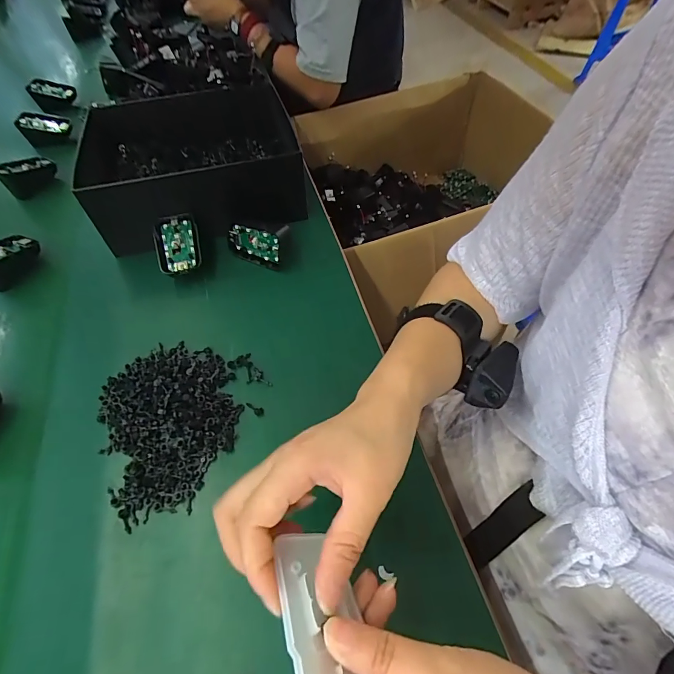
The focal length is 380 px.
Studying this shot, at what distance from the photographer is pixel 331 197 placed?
807 millimetres

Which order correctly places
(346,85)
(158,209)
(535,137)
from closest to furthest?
1. (158,209)
2. (346,85)
3. (535,137)

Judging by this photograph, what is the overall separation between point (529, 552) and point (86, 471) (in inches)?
13.25

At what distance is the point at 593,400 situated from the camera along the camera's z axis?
7.90 inches

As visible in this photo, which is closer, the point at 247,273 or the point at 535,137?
the point at 247,273

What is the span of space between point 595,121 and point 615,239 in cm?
7.1

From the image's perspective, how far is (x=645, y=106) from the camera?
0.179 metres

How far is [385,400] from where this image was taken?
238mm

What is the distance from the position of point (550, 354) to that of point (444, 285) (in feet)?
0.437

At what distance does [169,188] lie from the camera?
1.272 ft

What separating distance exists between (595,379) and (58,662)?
35.6 centimetres

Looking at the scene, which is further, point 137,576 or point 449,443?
point 449,443

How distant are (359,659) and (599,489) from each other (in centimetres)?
14.9

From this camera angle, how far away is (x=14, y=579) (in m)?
0.266

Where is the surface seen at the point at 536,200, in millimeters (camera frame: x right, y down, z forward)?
(130, -88, 248)

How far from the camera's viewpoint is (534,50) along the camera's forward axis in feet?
6.094

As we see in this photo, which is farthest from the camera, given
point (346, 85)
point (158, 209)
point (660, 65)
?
point (346, 85)

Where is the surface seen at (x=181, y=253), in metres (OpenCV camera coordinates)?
(-0.164, -0.088, 0.404)

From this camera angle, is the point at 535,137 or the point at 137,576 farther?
the point at 535,137

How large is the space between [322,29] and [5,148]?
2.651 ft

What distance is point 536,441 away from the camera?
26.2cm

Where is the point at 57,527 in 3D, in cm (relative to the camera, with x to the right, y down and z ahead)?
(-20.4, 13.9, 27.9)

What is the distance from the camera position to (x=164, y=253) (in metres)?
0.398
